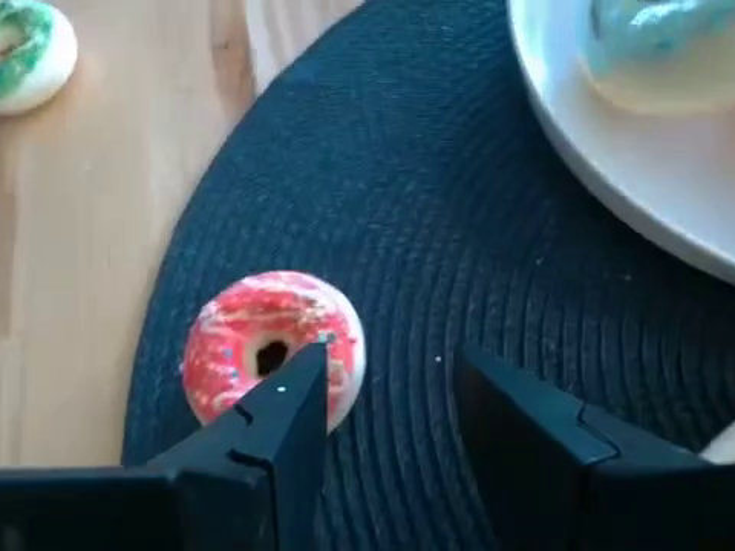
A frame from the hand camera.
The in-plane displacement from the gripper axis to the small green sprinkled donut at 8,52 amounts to 0.145 meters left and 0.070 meters up.
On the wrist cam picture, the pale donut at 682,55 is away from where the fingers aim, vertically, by 0.064 meters up.
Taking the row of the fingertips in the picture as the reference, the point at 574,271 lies above it.
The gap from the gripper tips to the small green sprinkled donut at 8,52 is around 0.198 meters.
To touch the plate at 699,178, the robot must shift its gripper 0.091 meters right, 0.032 meters up and 0.050 meters forward.
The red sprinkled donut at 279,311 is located 0.040 meters from the end effector's fingertips.
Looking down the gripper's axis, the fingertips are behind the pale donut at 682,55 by 0.035 meters.
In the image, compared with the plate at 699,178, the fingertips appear lower.
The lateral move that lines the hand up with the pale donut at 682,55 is 0.070 meters right.
